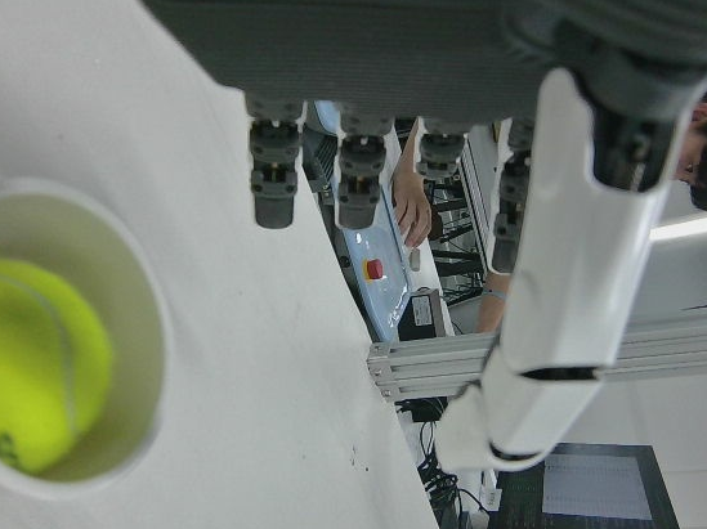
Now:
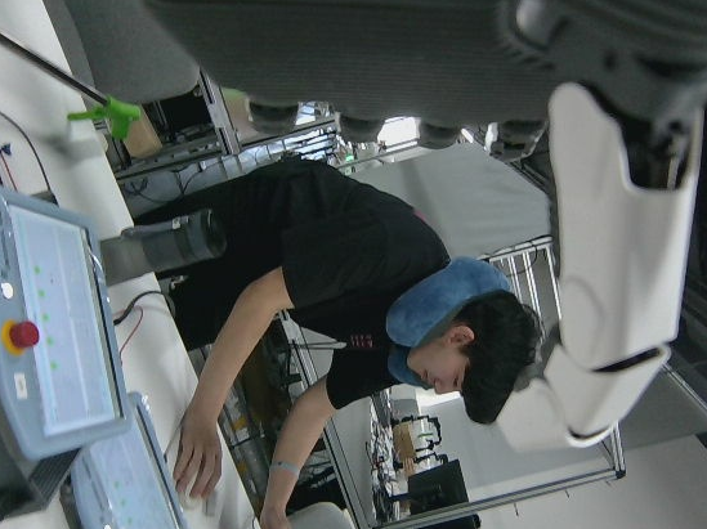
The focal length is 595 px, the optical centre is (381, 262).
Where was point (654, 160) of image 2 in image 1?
on the gripper
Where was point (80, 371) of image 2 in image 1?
hidden
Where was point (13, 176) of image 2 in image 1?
out of view
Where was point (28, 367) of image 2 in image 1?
hidden
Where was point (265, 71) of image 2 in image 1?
on the gripper
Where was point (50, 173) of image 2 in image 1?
out of view
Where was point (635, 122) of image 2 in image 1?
on the gripper
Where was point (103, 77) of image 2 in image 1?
out of view
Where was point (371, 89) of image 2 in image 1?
on the gripper
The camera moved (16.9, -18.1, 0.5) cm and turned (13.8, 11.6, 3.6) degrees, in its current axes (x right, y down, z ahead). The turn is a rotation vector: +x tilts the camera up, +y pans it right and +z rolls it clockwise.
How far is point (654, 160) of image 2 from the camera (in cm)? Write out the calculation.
In image 1: it moves with the camera, so can't triangulate
Depth ≈ 12.3 cm
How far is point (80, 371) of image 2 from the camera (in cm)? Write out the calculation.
In image 1: hidden, so can't triangulate
Depth ≈ 72.2 cm
